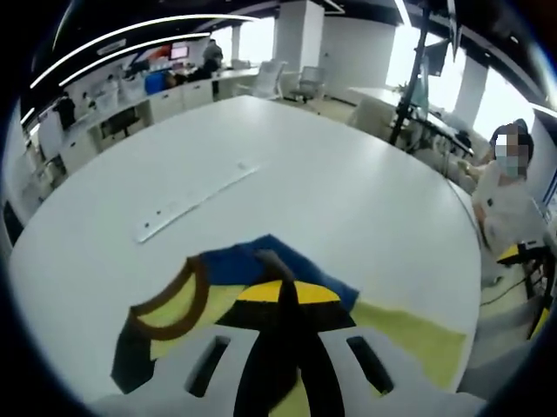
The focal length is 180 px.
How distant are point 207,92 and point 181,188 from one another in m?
2.140

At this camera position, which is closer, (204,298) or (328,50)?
(204,298)

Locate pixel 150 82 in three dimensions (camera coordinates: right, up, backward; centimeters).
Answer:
(-147.8, 134.3, -126.8)

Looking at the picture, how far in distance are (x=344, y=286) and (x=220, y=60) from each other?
162.23 inches

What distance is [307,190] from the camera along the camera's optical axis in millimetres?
349

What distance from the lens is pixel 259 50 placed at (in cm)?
423.9

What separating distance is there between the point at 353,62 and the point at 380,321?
502.9 cm

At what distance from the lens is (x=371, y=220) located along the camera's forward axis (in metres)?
0.307

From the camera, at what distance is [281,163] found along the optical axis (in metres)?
0.410

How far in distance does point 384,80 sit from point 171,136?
15.310 ft

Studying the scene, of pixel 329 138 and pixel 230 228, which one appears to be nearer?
pixel 230 228

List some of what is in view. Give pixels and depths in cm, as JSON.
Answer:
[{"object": "shirt", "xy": [235, 266], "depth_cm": 22.5}, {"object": "white strip", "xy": [196, 201], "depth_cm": 30.6}]

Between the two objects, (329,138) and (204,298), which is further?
(329,138)

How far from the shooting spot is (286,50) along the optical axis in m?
3.018

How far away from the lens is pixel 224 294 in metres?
0.198

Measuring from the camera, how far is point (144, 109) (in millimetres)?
1526

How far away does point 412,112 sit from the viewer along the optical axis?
56.9 cm

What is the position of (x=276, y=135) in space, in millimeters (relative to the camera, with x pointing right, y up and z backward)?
(-28, 201, -516)
